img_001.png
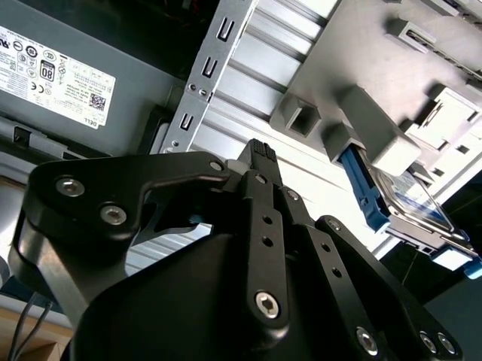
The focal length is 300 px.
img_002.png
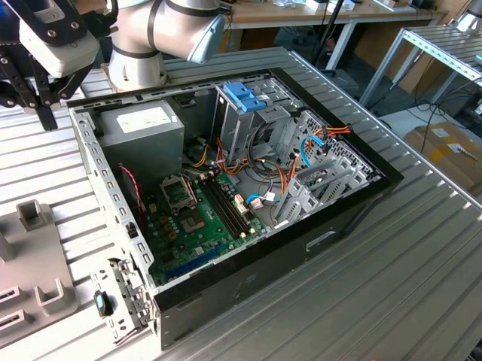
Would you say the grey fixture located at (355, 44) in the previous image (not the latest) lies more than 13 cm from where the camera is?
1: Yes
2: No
1
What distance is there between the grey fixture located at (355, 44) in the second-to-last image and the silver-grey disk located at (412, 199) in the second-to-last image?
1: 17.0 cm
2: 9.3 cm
1
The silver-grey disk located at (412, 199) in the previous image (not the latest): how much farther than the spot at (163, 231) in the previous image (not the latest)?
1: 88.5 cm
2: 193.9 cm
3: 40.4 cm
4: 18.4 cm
4
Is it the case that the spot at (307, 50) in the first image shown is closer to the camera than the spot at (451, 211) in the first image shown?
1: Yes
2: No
1
